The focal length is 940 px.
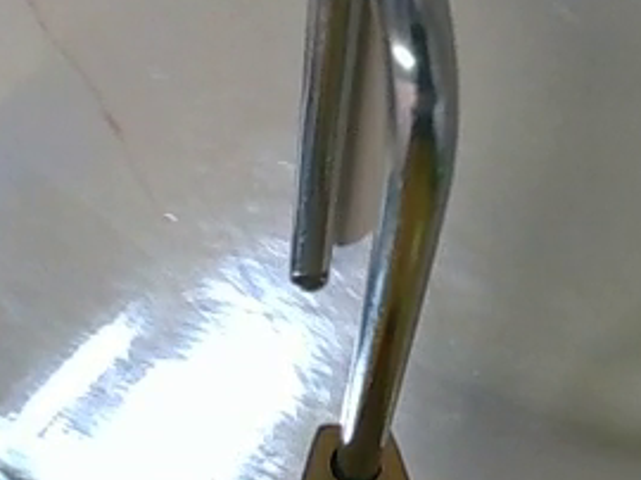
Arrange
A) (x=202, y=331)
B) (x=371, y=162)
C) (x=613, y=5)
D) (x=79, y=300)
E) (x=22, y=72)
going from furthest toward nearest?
(x=79, y=300) → (x=202, y=331) → (x=22, y=72) → (x=371, y=162) → (x=613, y=5)

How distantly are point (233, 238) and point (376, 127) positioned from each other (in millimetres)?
36

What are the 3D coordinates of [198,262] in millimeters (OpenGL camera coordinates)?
(-16, -3, -123)

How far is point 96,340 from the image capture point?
0.581 ft

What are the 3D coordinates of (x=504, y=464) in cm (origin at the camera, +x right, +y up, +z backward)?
(2.2, -2.6, -11.0)

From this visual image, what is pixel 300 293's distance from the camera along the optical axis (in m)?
0.111

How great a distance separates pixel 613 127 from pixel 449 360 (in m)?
0.043

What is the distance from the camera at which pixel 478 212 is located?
0.080 m

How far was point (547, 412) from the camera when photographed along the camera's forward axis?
9.6cm

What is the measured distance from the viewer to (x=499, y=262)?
0.083 meters

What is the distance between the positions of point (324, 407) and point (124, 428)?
94mm

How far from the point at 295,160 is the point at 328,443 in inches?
1.12

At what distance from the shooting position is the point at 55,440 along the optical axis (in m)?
0.272

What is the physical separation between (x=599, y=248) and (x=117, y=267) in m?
0.087

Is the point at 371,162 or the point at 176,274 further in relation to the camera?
the point at 176,274

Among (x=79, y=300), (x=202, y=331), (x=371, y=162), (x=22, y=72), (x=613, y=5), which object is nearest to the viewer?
(x=613, y=5)

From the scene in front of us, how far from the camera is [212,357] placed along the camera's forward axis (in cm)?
14.5

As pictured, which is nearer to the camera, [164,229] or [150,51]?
[150,51]

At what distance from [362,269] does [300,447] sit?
0.194 feet

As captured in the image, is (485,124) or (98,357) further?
(98,357)

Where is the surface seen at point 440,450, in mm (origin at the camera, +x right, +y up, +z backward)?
(15, -26, -118)

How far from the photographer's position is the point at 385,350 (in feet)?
0.256

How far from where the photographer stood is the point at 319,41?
0.071m
